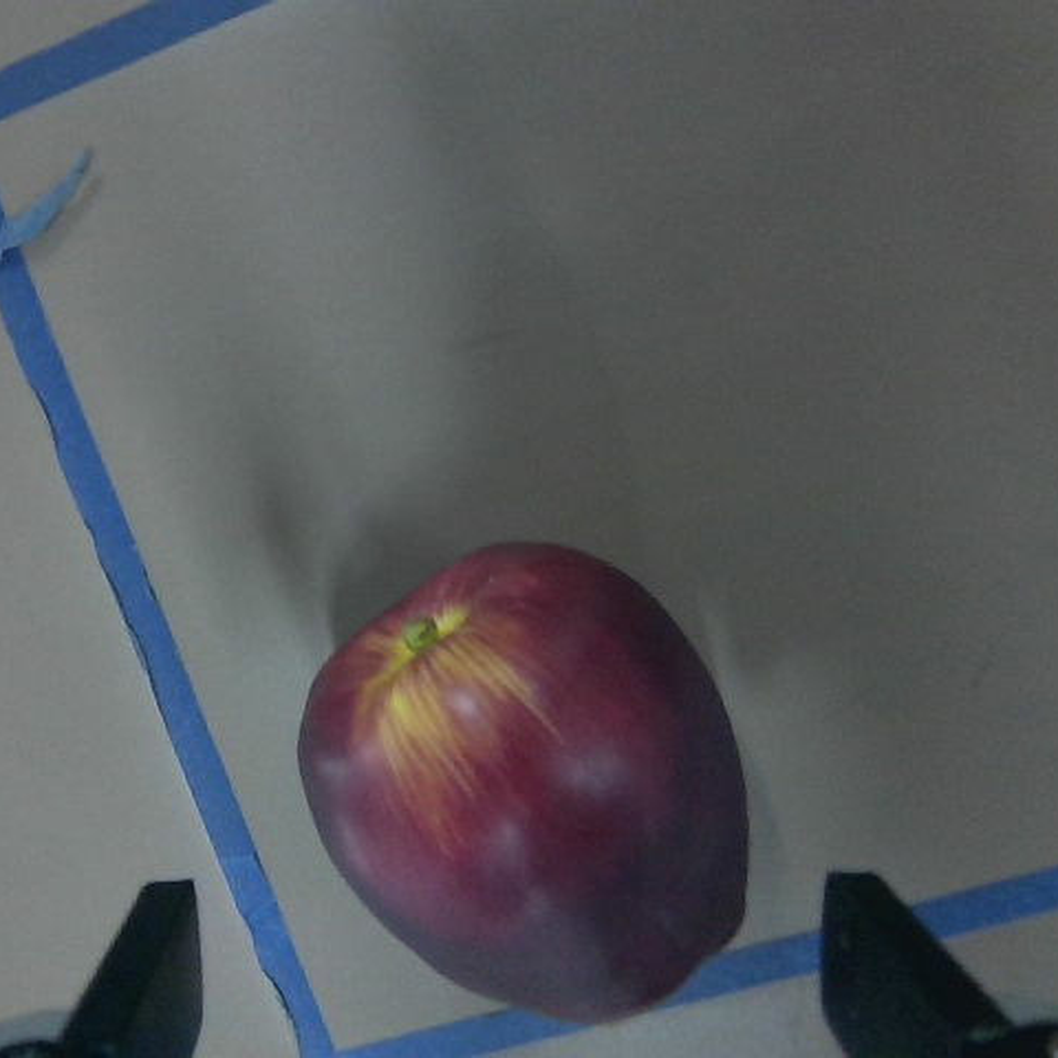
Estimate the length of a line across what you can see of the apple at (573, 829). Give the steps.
Physical size ≈ 8.2 cm
Edge pixels: (394, 606), (689, 974)
Size in pixels = √((689 − 394)² + (974 − 606)²) = 472 px
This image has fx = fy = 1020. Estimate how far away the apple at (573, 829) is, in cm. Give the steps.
Distance from the camera = focal length × physical size / size in pixels = 1020 × 8.2 / 472 = 17.7 cm
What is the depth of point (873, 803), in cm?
22.1
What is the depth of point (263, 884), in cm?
23.9
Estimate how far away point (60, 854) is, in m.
0.242
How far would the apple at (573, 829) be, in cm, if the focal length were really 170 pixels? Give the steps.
Distance from the camera = focal length × physical size / size in pixels = 170 × 8.2 / 472 = 3.0 cm
